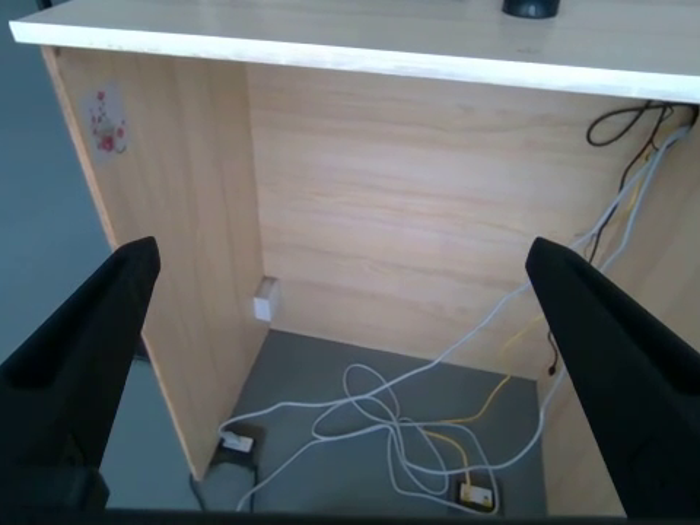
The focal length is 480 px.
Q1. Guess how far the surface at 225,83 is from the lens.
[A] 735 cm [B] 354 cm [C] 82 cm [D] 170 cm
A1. C

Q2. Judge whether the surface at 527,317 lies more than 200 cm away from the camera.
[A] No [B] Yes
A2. A

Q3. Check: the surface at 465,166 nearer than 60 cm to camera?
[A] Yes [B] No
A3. B

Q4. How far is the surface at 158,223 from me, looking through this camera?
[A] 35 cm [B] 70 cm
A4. B

